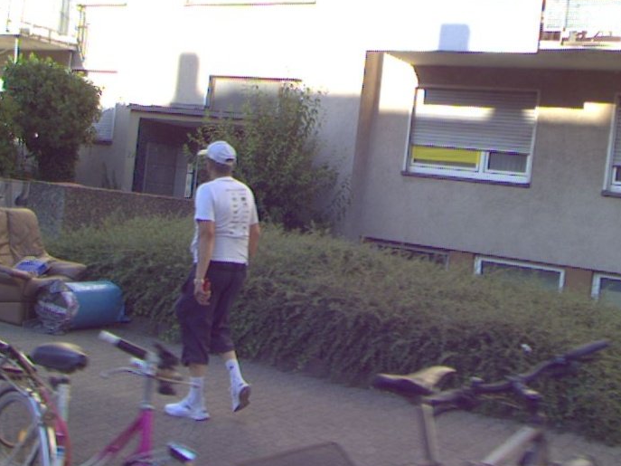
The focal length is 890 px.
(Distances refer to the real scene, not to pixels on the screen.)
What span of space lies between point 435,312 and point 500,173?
24.6 feet

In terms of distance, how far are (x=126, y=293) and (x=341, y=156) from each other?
751 cm

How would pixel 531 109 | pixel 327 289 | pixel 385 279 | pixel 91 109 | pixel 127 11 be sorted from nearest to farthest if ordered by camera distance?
1. pixel 327 289
2. pixel 385 279
3. pixel 531 109
4. pixel 91 109
5. pixel 127 11

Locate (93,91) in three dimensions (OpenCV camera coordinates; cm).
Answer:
(-406, -256, 1696)

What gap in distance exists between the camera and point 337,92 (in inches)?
613

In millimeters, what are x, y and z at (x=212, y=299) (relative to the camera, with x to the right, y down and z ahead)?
(-583, 385, 5414)

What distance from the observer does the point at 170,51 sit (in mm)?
17694

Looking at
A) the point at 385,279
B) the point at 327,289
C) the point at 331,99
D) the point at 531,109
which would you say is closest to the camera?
the point at 327,289

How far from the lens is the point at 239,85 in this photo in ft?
55.7

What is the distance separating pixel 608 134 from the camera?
531 inches

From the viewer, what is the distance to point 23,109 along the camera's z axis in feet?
54.6

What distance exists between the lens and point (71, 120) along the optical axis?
1652 cm

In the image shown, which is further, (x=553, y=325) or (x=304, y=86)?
(x=304, y=86)

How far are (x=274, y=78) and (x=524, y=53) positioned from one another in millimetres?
5228

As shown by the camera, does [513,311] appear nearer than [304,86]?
Yes

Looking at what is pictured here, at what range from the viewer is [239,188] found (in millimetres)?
5719

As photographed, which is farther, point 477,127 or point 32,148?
point 32,148

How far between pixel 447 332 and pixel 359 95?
29.1 feet

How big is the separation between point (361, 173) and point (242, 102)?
9.39 feet

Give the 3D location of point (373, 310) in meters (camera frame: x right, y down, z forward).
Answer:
(0.52, 0.61, 7.29)

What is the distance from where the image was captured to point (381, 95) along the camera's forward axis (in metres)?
15.7

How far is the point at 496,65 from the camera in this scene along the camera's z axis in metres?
14.1

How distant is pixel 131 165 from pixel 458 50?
6661mm
